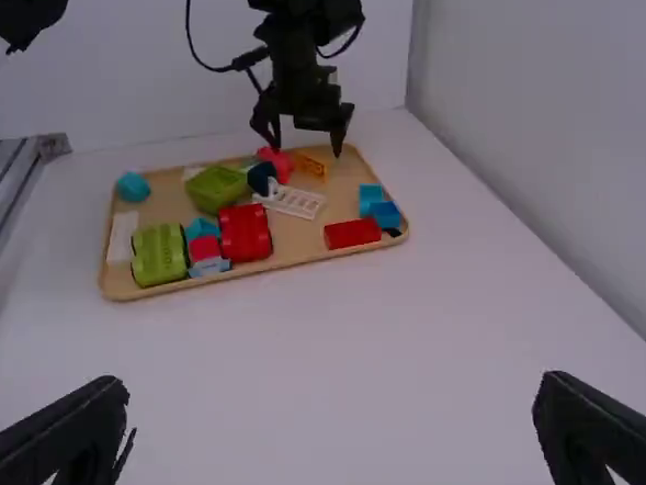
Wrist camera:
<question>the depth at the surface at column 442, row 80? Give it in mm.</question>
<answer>740 mm</answer>
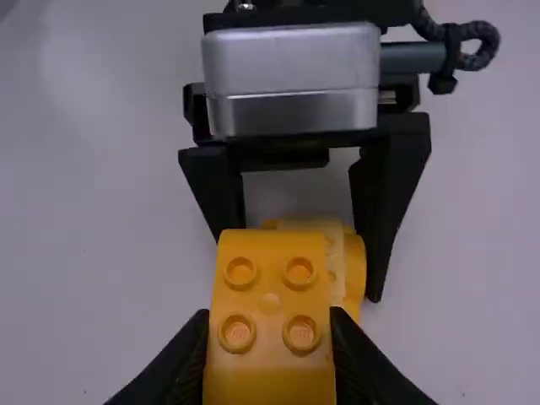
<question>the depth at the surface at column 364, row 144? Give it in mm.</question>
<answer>153 mm</answer>
